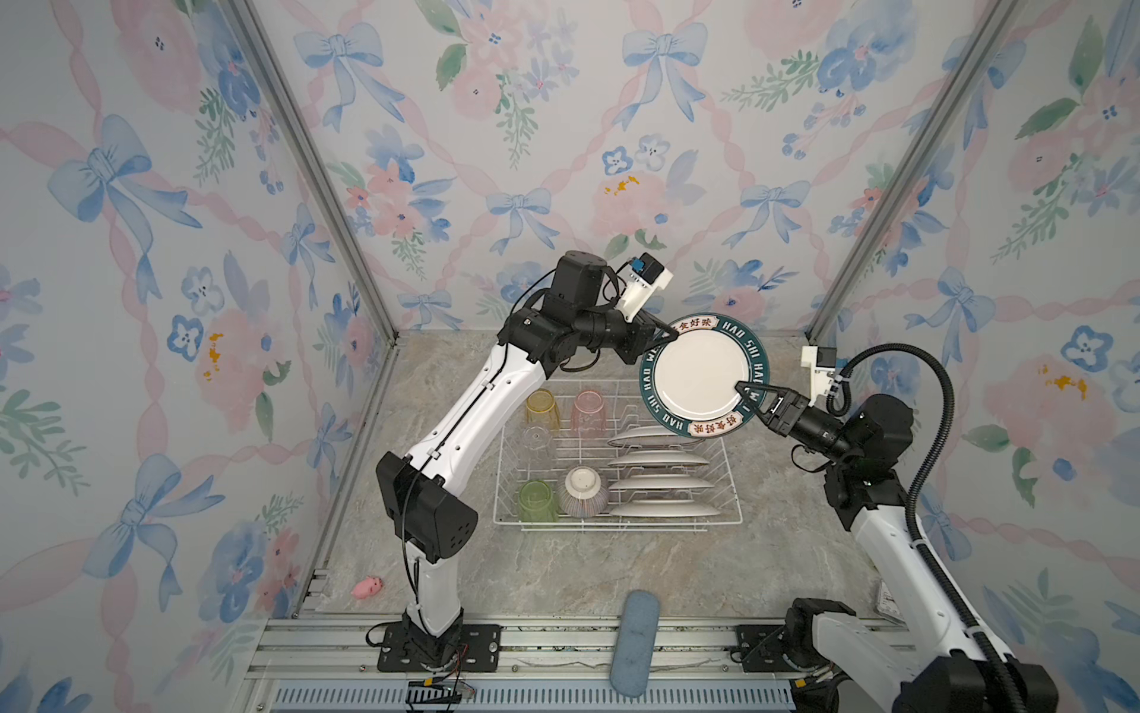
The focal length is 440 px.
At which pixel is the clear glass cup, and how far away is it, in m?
(535, 445), 0.864 m
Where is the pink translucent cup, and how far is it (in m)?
(586, 422), 0.959 m
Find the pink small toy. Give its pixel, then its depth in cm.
(368, 583), 81.0 cm
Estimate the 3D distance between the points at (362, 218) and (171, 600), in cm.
77.6
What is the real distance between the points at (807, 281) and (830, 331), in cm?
16.9
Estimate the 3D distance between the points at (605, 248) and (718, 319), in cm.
46.8
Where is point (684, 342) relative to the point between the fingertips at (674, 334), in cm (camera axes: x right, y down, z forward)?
1.6, 1.3, 0.1
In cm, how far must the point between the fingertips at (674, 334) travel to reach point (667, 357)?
3.8
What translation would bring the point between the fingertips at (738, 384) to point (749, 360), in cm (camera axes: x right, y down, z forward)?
1.2, -3.7, -1.2
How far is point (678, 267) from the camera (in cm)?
111.3
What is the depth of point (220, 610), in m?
0.67
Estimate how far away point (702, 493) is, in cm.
92.4
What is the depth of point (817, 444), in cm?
63.8
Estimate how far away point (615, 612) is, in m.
0.80
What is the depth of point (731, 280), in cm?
113.7
